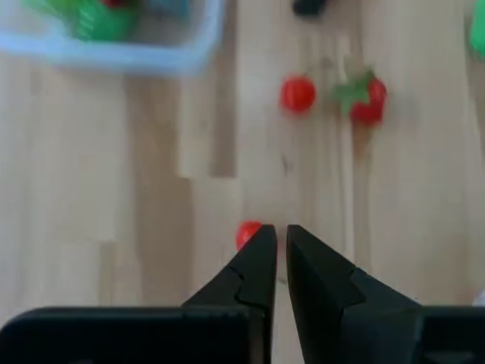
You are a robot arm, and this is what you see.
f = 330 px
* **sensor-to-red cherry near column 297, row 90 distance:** 24 cm
